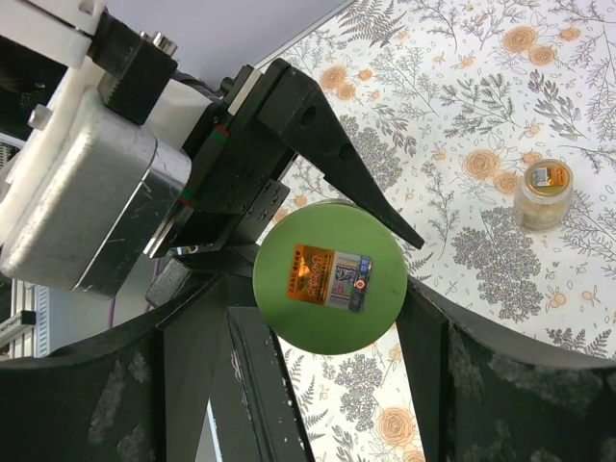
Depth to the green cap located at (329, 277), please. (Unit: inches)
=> 4.7 inches
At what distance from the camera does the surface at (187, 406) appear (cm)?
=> 10.4 centimetres
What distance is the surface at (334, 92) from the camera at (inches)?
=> 23.5 inches
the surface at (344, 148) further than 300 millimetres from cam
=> no
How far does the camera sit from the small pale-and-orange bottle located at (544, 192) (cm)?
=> 33.8 centimetres
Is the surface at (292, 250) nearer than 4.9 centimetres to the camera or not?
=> no
